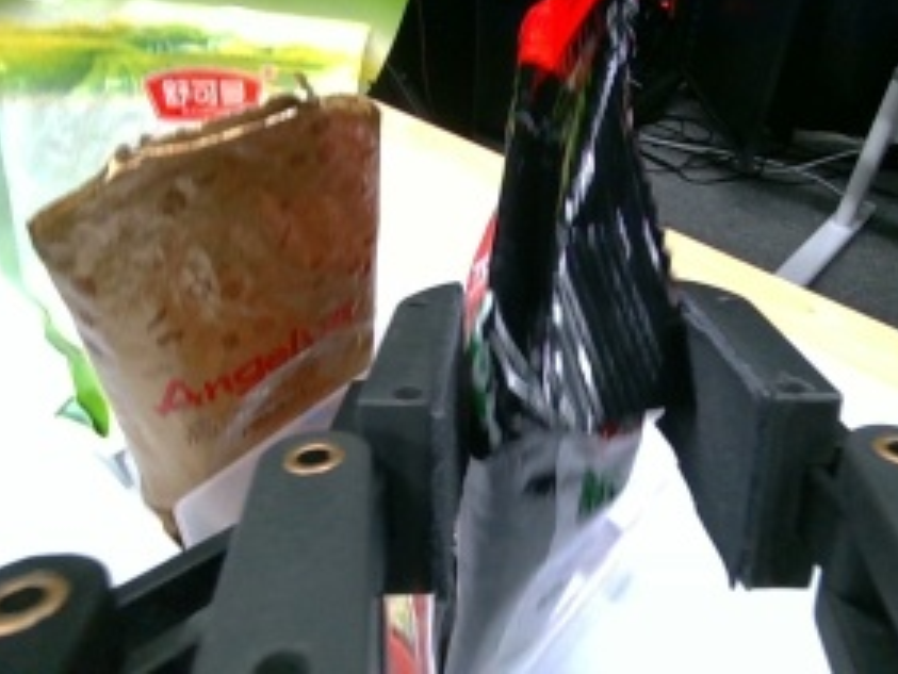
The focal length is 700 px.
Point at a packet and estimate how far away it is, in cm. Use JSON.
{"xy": [209, 247], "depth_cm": 16.8}
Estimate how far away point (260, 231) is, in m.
0.176
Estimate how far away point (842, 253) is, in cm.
157.9
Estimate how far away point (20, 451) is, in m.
0.292
